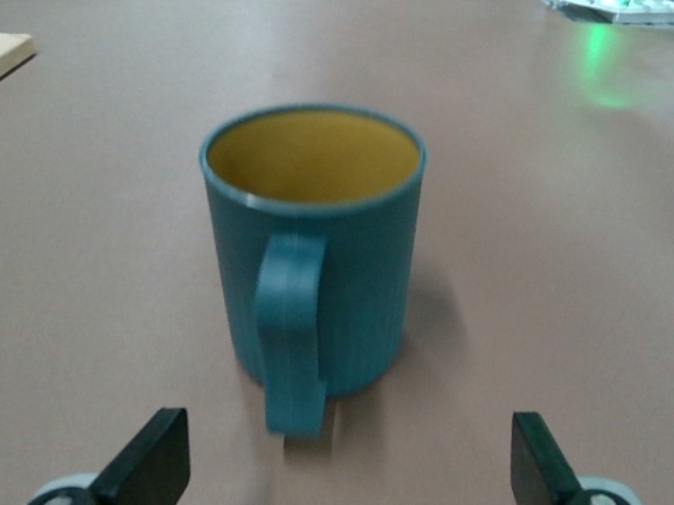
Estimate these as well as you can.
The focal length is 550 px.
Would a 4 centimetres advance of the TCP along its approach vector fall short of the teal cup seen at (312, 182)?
yes
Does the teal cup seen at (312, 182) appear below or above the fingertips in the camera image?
above
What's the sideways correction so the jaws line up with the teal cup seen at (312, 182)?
0.023 metres to the left
